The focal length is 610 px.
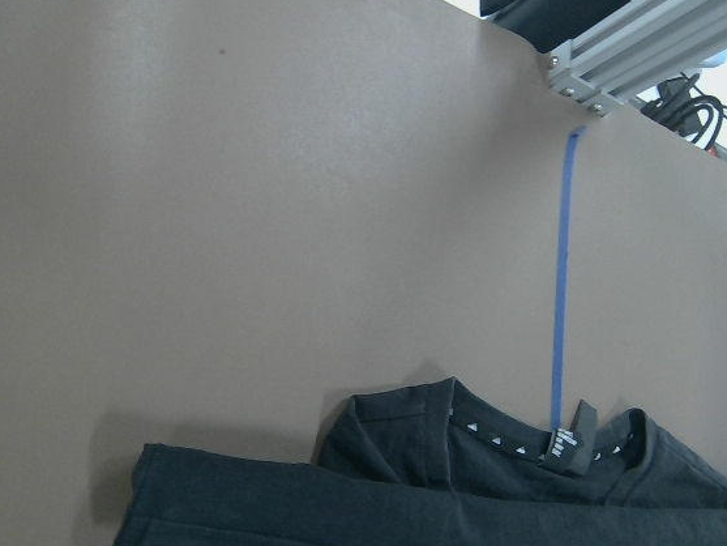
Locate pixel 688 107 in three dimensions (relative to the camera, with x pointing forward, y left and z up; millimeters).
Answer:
(673, -358, 182)

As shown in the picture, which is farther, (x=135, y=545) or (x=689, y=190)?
(x=689, y=190)

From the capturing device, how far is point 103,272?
29.9 cm

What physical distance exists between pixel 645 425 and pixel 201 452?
327 mm

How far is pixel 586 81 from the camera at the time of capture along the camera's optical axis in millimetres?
471

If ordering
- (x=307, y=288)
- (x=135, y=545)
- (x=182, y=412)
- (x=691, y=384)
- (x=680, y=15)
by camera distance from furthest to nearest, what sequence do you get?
1. (x=691, y=384)
2. (x=680, y=15)
3. (x=307, y=288)
4. (x=182, y=412)
5. (x=135, y=545)

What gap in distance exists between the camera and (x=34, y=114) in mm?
298

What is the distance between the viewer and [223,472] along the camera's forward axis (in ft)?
0.960

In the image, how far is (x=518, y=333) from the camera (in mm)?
423

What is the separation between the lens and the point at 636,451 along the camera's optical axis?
0.447 metres

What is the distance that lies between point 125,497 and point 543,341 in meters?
0.289

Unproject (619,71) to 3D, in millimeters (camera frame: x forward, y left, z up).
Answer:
(453, -189, 149)

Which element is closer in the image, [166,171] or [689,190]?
[166,171]

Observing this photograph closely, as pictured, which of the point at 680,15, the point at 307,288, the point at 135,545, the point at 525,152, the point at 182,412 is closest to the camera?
the point at 135,545

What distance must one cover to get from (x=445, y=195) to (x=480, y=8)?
20.7 centimetres

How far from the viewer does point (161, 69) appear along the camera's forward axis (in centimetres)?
33.4

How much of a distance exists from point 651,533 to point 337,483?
0.259 metres

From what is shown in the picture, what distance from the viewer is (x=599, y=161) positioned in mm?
504

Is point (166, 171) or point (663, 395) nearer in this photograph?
point (166, 171)

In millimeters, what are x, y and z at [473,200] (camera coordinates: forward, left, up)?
(428, -77, 51)

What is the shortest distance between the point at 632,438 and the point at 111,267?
38.0 cm

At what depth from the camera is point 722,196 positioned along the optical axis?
23.14 inches

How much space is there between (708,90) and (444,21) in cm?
52.4
